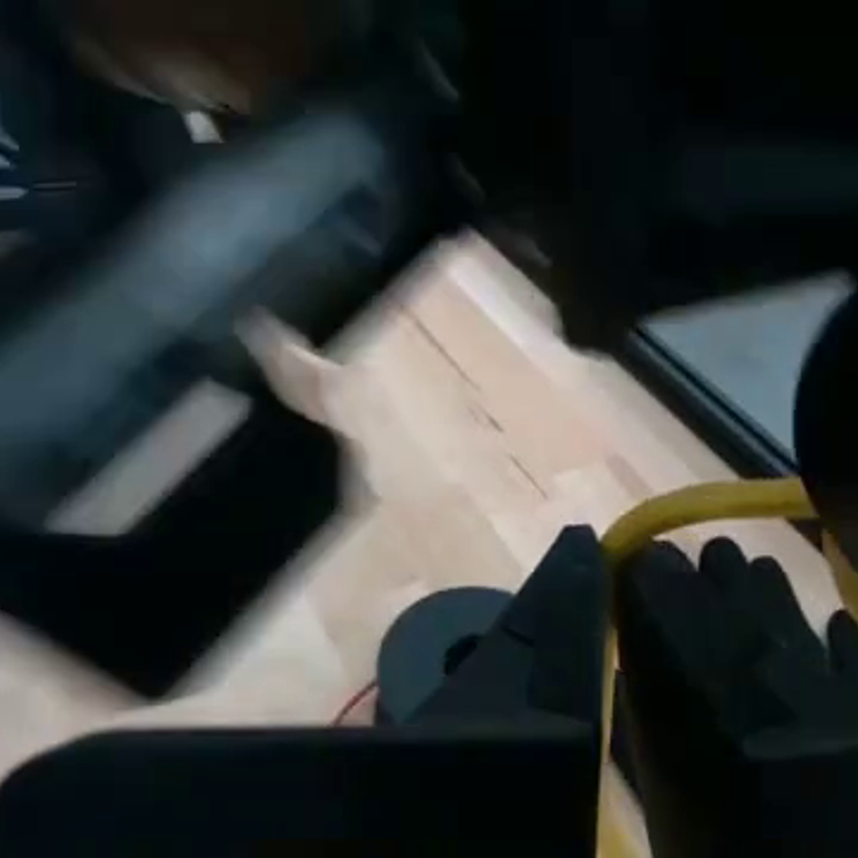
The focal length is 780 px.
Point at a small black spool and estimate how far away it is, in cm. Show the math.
Location: (434, 632)
Endpoints: (376, 696), (479, 586)
Apparent size = sqrt((479 - 376)^2 + (696 - 586)^2) = 151 px
True size: about 5.3 cm
Distance = focal length * true size / apparent size = 780 * 5.3 / 151 = 27.4 cm
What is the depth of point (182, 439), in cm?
7.1
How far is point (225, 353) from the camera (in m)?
0.065
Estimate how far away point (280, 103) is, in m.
0.070
